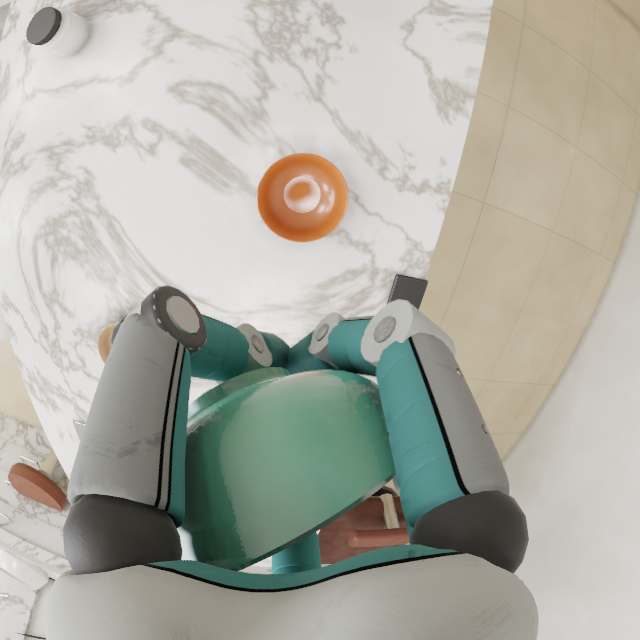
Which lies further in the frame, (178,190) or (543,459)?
(543,459)

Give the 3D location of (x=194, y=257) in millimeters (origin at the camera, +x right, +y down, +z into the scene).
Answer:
(-195, -97, 481)

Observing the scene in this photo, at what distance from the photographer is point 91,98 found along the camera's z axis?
1.107ft

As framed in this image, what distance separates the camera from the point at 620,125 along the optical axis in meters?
1.002

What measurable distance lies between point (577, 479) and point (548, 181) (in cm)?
171.2

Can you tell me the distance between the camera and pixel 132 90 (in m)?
0.345

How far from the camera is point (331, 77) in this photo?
14.51 inches

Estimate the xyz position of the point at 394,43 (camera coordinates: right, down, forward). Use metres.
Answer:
(0.106, -0.392, 0.344)

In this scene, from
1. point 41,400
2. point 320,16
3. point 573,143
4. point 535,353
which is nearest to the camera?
point 320,16

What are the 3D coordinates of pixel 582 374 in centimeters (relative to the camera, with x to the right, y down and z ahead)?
(164.0, 34.0, 158.6)

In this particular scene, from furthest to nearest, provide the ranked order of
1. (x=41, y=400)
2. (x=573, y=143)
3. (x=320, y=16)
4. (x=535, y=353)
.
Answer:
(x=535, y=353) > (x=573, y=143) > (x=41, y=400) > (x=320, y=16)

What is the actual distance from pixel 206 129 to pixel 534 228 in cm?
147.9

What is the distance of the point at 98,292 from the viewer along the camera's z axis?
19.37 inches

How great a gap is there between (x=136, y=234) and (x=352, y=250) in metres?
0.343

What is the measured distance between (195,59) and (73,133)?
227 millimetres

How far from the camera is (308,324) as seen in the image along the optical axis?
552 millimetres

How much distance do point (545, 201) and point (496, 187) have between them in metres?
0.301

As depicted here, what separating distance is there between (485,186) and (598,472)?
5.607ft

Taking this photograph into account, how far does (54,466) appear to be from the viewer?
143.7 centimetres

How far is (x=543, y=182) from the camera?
1176mm

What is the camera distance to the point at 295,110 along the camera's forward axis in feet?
1.278

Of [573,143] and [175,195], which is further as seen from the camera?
[573,143]
